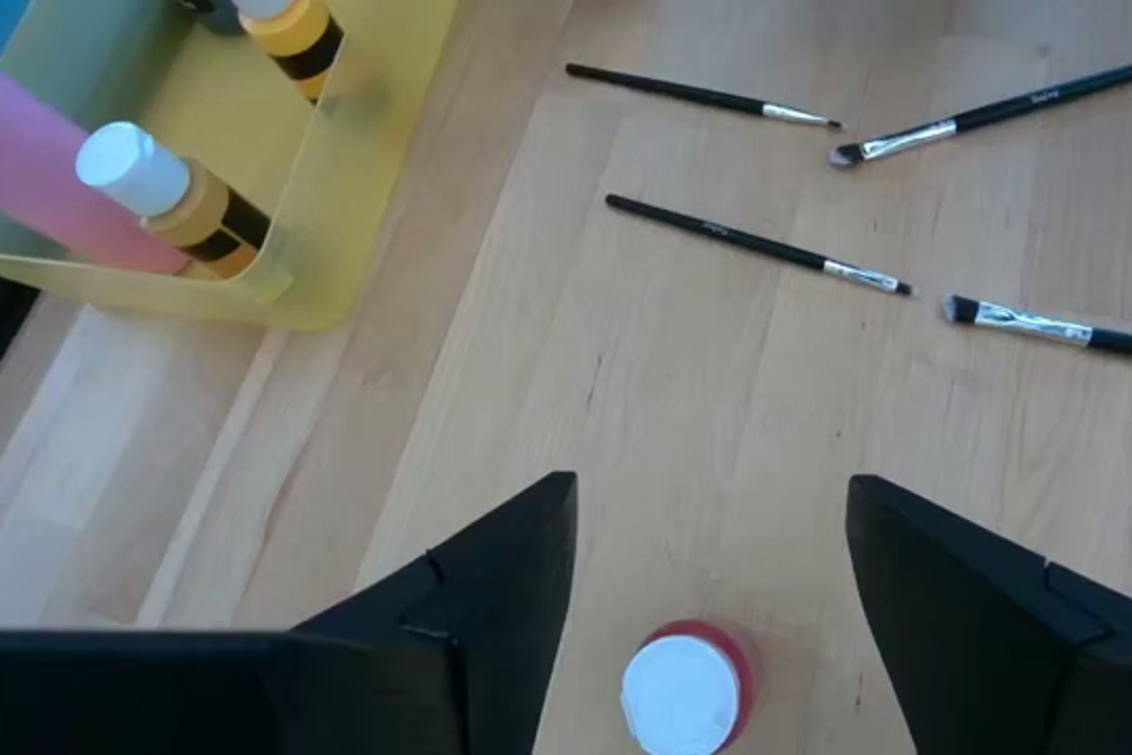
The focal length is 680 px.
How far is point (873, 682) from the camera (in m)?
0.236
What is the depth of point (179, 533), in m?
0.301
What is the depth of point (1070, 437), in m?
0.250
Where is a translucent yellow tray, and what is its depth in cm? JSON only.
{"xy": [309, 158], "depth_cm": 27.4}
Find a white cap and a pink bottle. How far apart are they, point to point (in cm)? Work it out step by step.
White cap: at (126, 166), depth ≈ 23.8 cm
Pink bottle: at (28, 139), depth ≈ 27.0 cm
Offset in the image plane ≈ 6.8 cm
Depth offset = 27.0 − 23.8 = 3.2 cm
Distance = √(offset in the image plane² + depth offset²) = √(6.8² + 3.2²) = 7.5 cm
